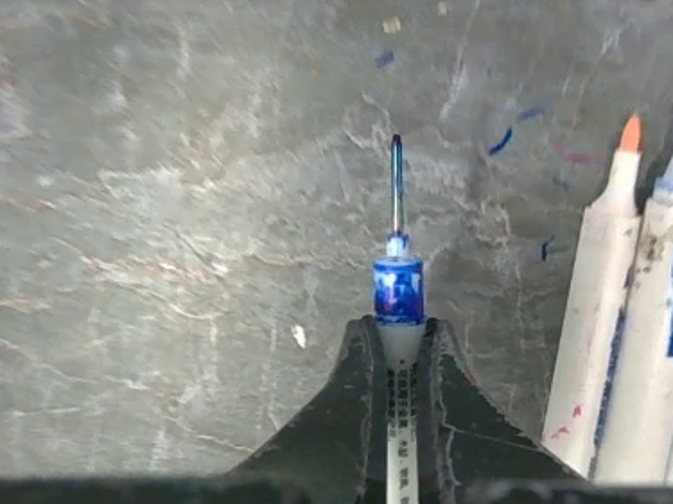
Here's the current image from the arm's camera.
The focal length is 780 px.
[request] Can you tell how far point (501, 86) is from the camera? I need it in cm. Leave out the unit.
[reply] 16.8
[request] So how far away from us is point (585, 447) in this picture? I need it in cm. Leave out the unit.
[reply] 16.8
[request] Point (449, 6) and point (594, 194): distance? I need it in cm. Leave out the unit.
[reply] 5.2
